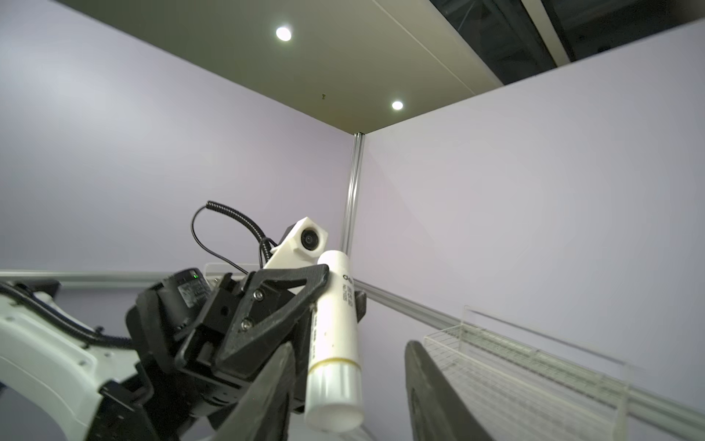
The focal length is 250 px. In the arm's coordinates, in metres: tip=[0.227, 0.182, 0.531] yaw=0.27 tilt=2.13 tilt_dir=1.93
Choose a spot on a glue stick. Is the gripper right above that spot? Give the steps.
Glue stick: pixel (335, 344)
Where the gripper would land: (343, 401)
Error right in the image: about -0.006 m
Error up in the image: about 0.018 m
Image right, in the arm's axes = (cos(yaw), sin(yaw)) = (cos(0.27), sin(0.27)) = (0.964, 0.267)
Image up, in the arm's axes = (-sin(yaw), cos(yaw)) = (-0.267, 0.964)
Move = error right * image right + error up * image up = -0.006 * (0.964, 0.267) + 0.018 * (-0.267, 0.964) = (-0.011, 0.016) m
Goal = tip + move = (0.227, 0.182) + (-0.011, 0.016) = (0.216, 0.198) m
Distance to move = sqrt((-0.011)^2 + 0.016^2) = 0.019 m
Lined up (within 0.02 m)? 0.019 < 0.02, so yes
